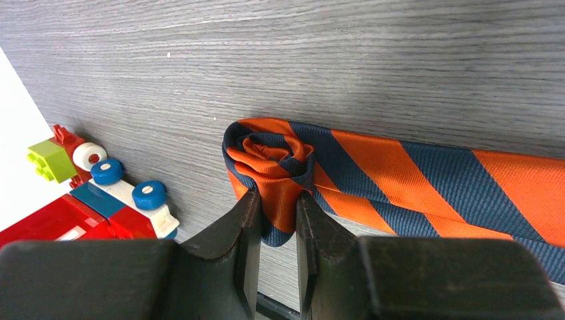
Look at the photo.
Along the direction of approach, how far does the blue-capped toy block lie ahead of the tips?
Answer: About 0.068 m.
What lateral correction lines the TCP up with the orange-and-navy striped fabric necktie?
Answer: Right: 0.057 m.
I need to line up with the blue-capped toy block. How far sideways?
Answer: Left: 0.181 m.
